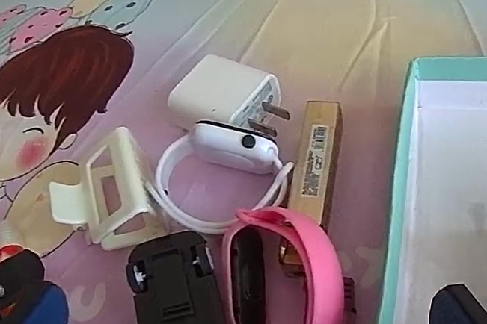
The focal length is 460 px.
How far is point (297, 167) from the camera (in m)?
0.196
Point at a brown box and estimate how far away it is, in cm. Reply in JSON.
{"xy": [313, 181], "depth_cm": 18.9}
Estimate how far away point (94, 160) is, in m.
0.220
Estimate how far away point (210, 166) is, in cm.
22.8
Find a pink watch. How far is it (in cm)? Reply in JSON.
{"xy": [242, 258], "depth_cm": 17.6}
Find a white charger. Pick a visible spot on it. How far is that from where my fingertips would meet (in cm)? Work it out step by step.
Where the fingertips would meet: at (248, 280), depth ~ 12.9 cm
White charger: at (221, 89), depth ~ 22.9 cm
Ahead = object depth - fingertip depth = 22.9 - 12.9 = 10.0 cm
Right of the fingertips ~ -1.3 cm
Down from the fingertips ~ -6.9 cm
Straight-line distance = sqrt(ahead**2 + right**2 + down**2) = sqrt(10.0**2 + (-1.3)**2 + (-6.9)**2) = 12.2 cm
